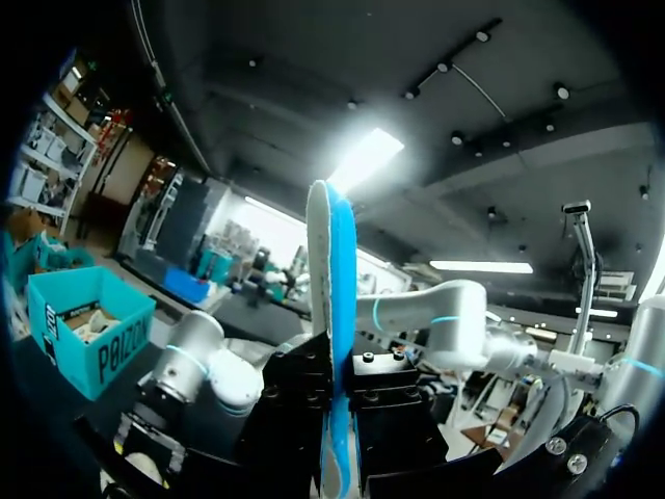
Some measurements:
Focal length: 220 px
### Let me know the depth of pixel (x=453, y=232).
339.7 cm

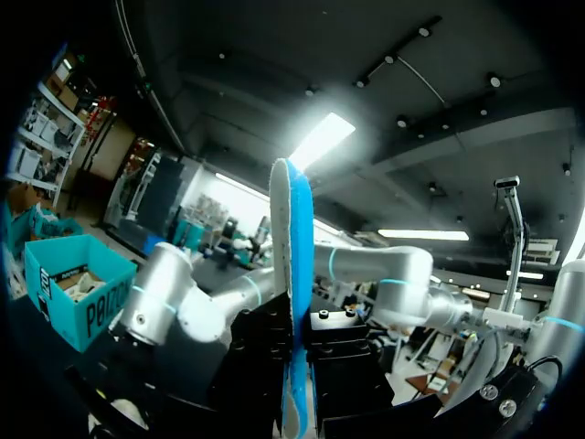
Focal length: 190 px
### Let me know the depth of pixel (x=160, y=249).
31.6 cm

